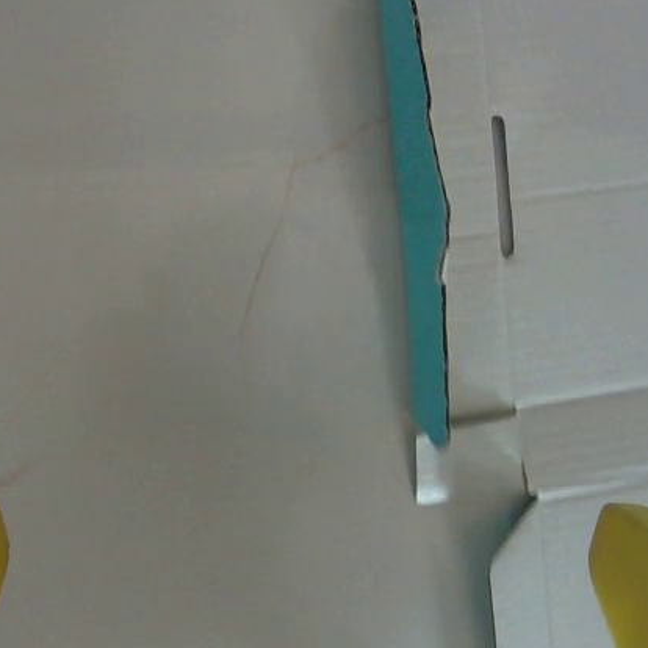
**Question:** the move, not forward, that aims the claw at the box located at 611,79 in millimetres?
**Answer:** 88 mm right; 53 mm up.

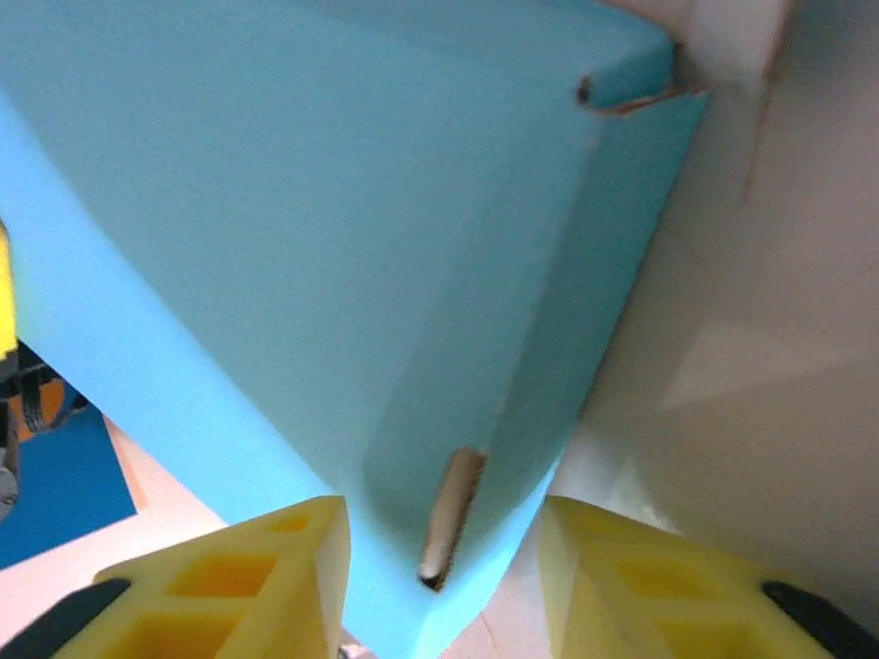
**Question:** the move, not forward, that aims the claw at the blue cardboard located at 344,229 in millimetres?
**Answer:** 15 mm left; 50 mm up.

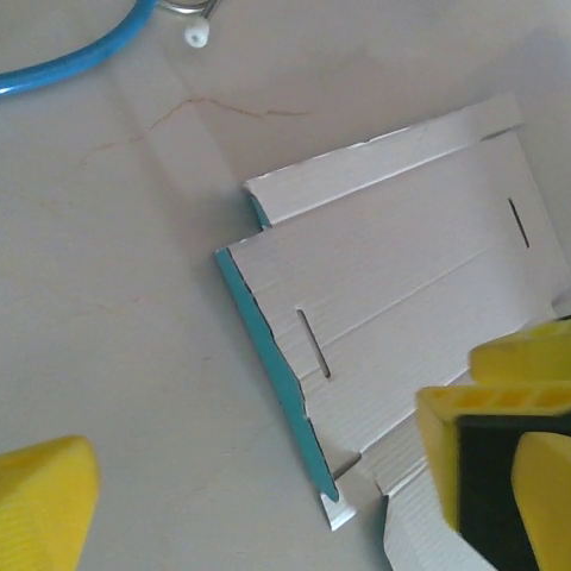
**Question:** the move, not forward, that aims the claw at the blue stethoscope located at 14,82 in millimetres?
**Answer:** 119 mm left; 64 mm up.

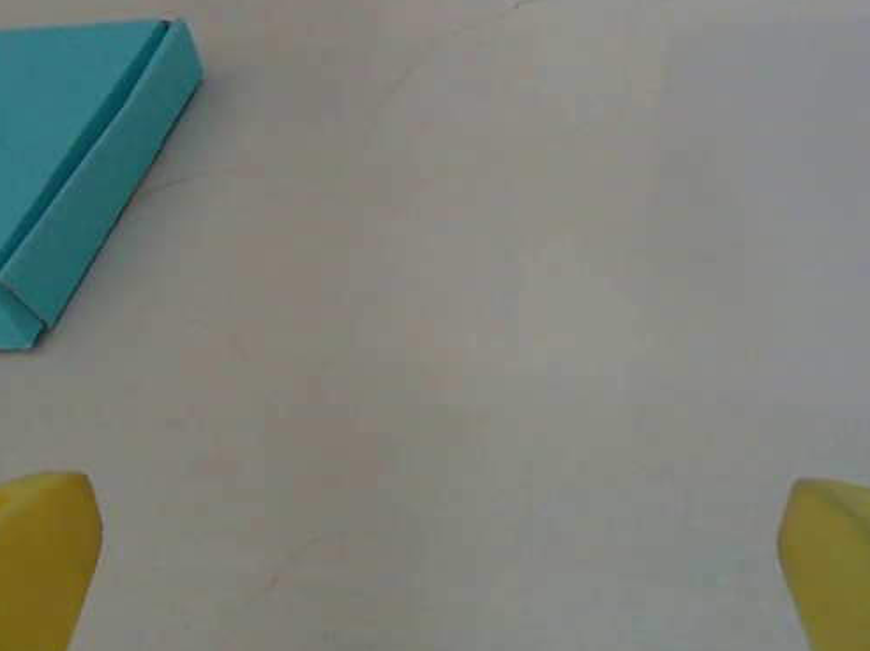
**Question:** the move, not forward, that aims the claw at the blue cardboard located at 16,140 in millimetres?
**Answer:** 148 mm left; 3 mm up.

